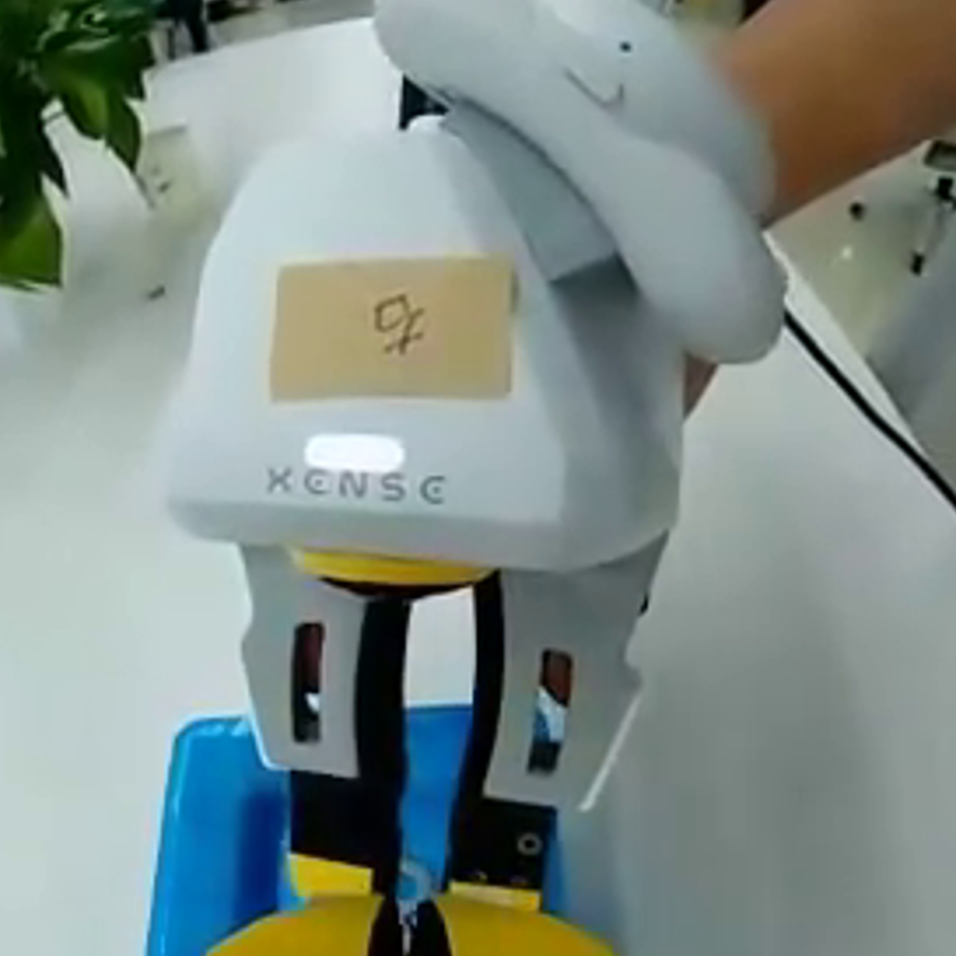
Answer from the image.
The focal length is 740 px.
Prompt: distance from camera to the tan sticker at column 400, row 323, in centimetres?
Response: 7.3 cm

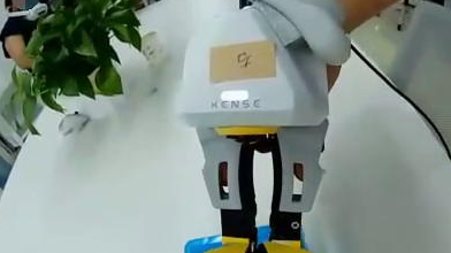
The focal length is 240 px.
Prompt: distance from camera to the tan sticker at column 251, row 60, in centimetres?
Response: 8.8 cm

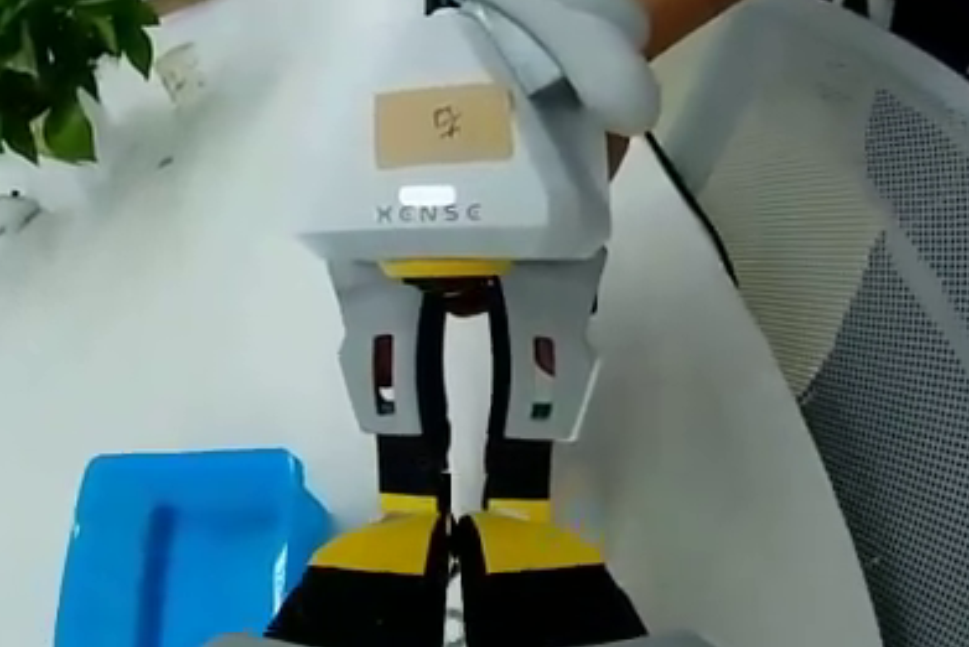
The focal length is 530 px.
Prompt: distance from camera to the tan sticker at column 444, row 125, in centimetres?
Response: 9.2 cm

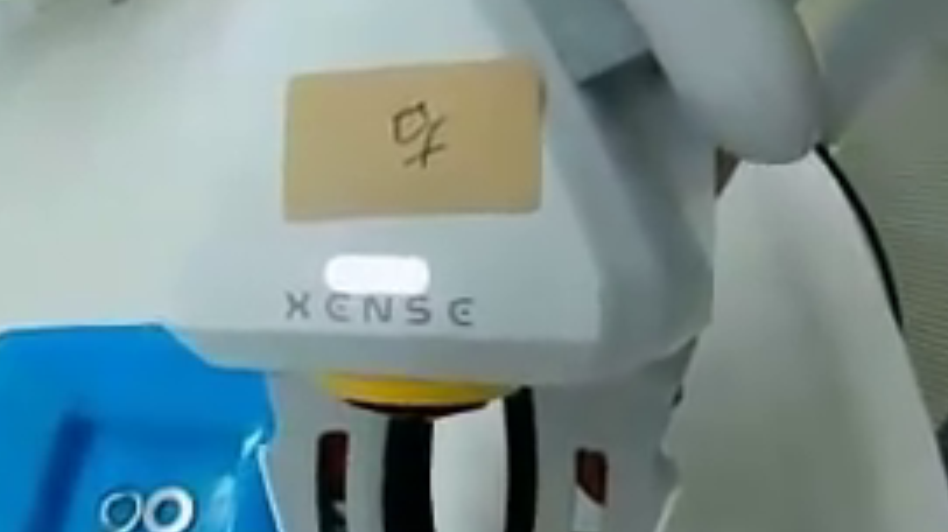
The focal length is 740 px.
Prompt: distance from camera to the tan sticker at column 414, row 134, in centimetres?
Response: 6.8 cm

